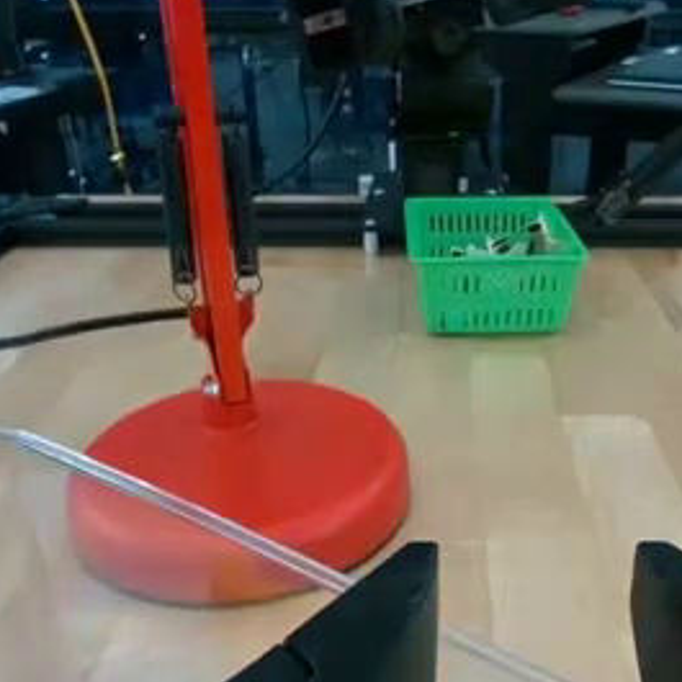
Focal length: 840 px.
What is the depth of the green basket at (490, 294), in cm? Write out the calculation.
Physical size ≈ 10.7 cm
Opposite edges: (415, 265), (582, 265)
Size in pixels = 582 - 415 = 167 px
Distance from the camera = focal length * physical size / size in pixels = 840 * 10.7 / 167 = 53.8 cm
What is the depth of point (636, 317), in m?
0.602
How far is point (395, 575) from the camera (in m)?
0.092
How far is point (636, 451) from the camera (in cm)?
43.6
